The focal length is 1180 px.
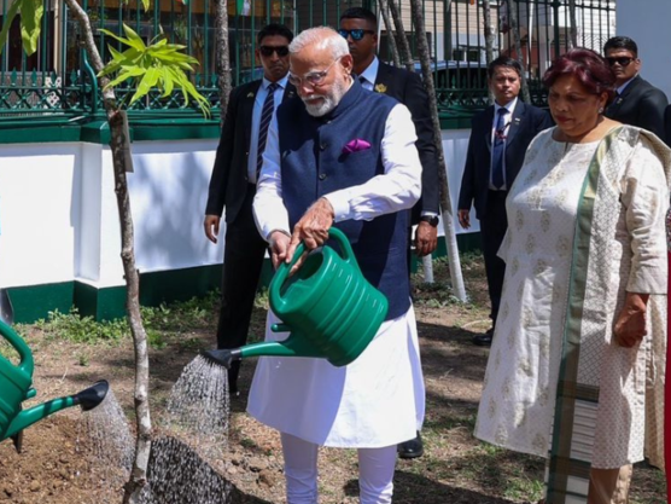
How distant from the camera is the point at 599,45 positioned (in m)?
12.2

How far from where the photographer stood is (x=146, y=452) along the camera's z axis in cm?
339

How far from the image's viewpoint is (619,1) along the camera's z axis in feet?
35.6

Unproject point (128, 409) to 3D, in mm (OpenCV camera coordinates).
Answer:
(-1042, 790, 5867)

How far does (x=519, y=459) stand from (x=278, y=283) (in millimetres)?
2423

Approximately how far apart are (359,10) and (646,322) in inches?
107

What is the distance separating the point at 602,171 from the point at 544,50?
7586 millimetres

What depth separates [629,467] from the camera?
439cm

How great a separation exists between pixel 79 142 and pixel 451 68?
4056mm

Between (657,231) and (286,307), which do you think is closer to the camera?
(286,307)

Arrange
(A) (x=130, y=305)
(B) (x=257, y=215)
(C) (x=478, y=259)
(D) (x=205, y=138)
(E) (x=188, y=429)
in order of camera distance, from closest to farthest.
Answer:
1. (A) (x=130, y=305)
2. (B) (x=257, y=215)
3. (E) (x=188, y=429)
4. (D) (x=205, y=138)
5. (C) (x=478, y=259)

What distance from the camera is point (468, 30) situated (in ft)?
35.7

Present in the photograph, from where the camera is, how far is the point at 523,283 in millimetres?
4429

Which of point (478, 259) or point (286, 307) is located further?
point (478, 259)

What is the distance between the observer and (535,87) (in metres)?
11.5

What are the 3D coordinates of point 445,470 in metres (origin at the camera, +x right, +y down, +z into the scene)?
(0.50, 0.99, 5.34)

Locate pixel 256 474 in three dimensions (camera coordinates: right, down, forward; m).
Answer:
(-0.34, 0.97, 5.09)

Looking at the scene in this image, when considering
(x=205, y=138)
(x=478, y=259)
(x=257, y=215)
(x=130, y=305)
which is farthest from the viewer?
(x=478, y=259)

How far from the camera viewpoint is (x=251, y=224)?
5.93 m

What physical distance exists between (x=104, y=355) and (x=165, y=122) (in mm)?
1821

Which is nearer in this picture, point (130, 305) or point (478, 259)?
point (130, 305)

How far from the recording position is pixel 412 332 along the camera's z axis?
4.25m

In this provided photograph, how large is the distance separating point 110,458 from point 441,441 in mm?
1677
